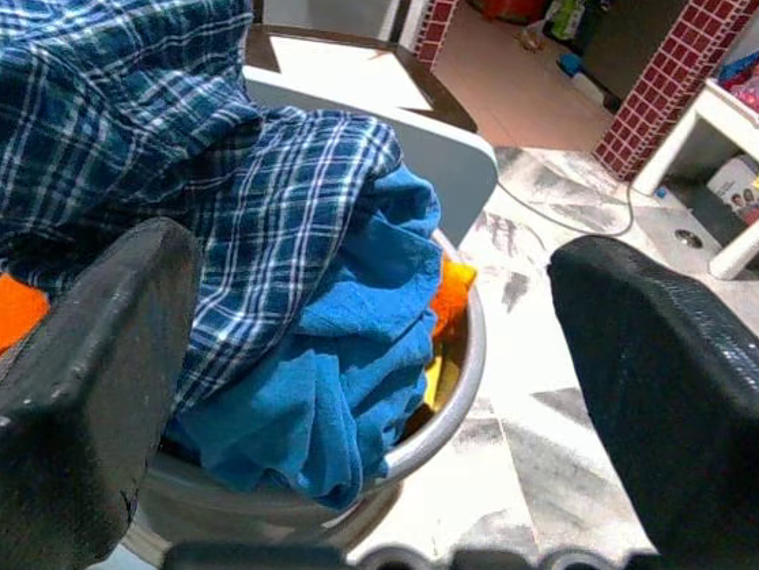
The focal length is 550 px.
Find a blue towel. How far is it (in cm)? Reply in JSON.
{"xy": [312, 422], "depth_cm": 25.6}
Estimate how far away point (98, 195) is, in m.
0.23
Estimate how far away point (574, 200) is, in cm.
170.9
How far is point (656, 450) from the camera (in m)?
0.07
